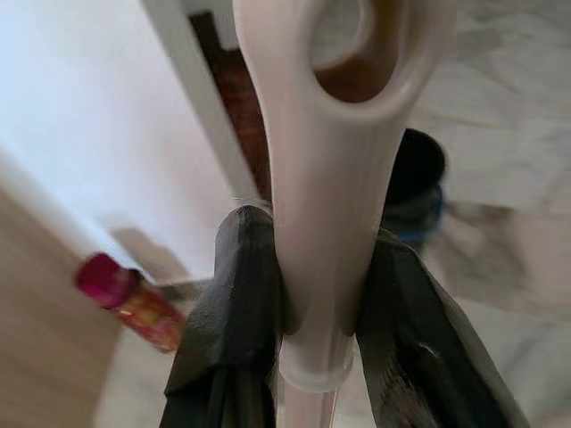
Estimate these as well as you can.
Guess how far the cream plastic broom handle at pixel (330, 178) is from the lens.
Looks like 59 mm.
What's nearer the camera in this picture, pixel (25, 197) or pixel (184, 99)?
The nearer one is pixel (184, 99).
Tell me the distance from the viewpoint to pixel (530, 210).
Pixel (530, 210) sits about 946 mm away.
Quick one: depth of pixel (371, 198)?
66 mm.
